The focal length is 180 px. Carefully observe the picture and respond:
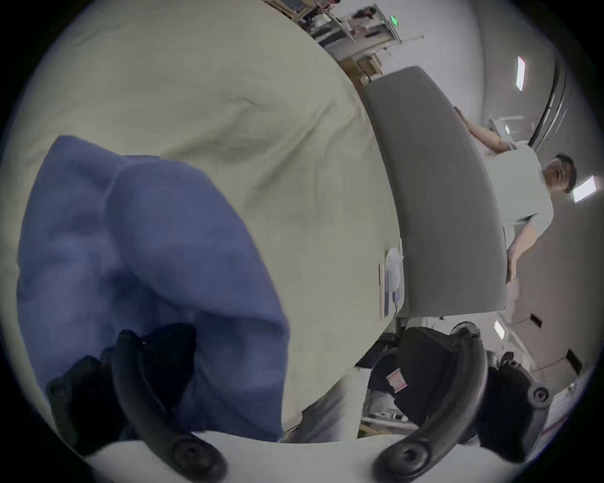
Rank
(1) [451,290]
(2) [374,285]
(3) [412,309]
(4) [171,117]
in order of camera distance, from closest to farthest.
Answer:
(4) [171,117] → (2) [374,285] → (1) [451,290] → (3) [412,309]

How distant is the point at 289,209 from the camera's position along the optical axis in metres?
0.21

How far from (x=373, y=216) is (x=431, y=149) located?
577 millimetres

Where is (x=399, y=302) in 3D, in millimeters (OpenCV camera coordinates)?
(358, 220, 572)

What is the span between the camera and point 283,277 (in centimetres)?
19.0

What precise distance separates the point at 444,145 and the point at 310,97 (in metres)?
0.72

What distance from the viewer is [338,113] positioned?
397 millimetres

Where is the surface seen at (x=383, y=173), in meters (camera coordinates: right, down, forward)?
(0.353, -0.301, 0.691)

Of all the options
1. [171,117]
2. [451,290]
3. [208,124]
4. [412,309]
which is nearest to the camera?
[171,117]

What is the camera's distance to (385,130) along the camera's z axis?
2.553 ft

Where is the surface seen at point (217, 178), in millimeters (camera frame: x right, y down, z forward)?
(-75, -57, 141)

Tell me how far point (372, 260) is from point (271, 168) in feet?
1.08

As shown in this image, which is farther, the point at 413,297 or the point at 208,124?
the point at 413,297

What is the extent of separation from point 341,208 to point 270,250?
0.18 metres

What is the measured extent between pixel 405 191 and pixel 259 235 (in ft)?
2.60

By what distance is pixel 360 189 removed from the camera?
41.3 centimetres

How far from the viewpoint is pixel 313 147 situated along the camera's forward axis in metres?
0.27

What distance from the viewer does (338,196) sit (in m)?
0.31

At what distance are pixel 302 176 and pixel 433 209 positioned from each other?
698 mm

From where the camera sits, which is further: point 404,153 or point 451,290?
point 404,153

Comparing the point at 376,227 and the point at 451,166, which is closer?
the point at 376,227

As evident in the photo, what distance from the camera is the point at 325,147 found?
30.3 centimetres

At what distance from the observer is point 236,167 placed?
15.7cm
